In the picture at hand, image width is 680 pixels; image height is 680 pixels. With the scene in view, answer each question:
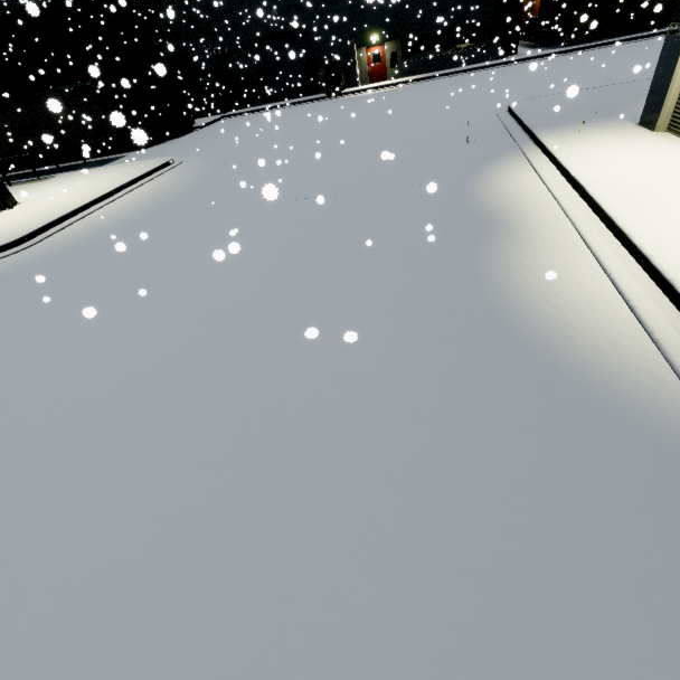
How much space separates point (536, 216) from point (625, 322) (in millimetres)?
3333

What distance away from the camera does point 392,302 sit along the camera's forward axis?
17.8ft

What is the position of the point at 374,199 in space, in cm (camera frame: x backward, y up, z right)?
(-911, 355, 86)

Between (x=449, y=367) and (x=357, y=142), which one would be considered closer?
(x=449, y=367)

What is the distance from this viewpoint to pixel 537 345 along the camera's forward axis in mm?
4226

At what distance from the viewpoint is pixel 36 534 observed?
11.3ft

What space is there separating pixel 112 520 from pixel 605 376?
5.15 m

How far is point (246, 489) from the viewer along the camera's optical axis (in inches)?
136

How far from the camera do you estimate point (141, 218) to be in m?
11.5

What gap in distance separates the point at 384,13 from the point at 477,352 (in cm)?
3313

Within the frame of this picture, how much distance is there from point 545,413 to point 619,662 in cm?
188

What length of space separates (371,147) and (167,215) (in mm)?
7776

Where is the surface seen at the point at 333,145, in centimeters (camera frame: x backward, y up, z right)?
(-1491, 801, -26)

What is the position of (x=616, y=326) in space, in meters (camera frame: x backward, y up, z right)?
(-4.26, 0.16, 3.30)

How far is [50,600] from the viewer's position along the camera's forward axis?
2.95 metres

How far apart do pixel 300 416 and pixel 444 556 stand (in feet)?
6.49

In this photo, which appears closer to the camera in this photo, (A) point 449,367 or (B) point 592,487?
(B) point 592,487

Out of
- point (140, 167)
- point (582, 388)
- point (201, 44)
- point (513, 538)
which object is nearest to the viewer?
point (513, 538)

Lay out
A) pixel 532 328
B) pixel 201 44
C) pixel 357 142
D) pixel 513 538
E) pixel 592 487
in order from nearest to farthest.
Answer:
pixel 513 538, pixel 592 487, pixel 532 328, pixel 357 142, pixel 201 44

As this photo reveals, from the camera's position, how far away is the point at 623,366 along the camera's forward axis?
3788 mm

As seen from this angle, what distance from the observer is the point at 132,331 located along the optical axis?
613 cm

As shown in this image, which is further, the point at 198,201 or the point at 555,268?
the point at 198,201

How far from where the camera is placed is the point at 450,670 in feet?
7.28
